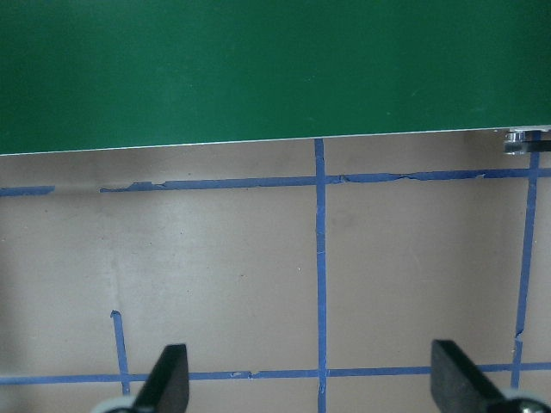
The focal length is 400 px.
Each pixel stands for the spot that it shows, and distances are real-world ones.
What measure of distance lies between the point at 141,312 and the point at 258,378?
0.538ft

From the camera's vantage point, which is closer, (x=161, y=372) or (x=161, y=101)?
(x=161, y=372)

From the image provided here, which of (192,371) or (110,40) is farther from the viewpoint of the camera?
(192,371)

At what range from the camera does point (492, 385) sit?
114mm

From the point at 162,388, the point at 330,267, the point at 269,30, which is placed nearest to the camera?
the point at 162,388

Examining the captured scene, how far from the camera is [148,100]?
364 millimetres

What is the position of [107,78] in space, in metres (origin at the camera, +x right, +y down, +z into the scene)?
(-0.154, -0.116, 0.361)

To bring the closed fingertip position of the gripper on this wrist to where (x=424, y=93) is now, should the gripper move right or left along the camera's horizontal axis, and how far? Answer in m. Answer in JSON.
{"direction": "right", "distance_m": 0.121}

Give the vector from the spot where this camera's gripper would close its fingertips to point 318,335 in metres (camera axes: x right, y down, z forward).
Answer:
(0.037, 0.098, 0.323)

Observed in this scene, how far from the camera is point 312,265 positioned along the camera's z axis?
467 mm

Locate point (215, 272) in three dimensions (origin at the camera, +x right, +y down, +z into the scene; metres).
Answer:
(-0.072, 0.077, 0.470)

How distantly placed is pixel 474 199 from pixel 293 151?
21.2cm

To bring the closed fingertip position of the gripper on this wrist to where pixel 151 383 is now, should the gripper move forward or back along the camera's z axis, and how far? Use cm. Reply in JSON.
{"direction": "back", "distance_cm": 4.3}

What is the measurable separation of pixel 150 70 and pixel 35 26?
107 millimetres

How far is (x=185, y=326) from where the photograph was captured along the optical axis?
0.483 meters

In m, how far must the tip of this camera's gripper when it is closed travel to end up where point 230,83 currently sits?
0.269

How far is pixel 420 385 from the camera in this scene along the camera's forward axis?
0.494 m

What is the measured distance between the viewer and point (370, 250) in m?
0.463

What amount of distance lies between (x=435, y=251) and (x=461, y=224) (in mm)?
42

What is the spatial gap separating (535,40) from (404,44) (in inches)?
4.60

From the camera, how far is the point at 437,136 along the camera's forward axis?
0.439 m

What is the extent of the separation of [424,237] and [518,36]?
0.219 metres

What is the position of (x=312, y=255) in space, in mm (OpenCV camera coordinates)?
(40, 56, 465)

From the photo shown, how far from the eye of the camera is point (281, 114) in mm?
365

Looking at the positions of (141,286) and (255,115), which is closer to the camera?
(255,115)

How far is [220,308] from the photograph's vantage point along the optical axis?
478mm

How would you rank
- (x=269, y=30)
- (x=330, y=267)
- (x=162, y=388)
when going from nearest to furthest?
(x=162, y=388), (x=269, y=30), (x=330, y=267)
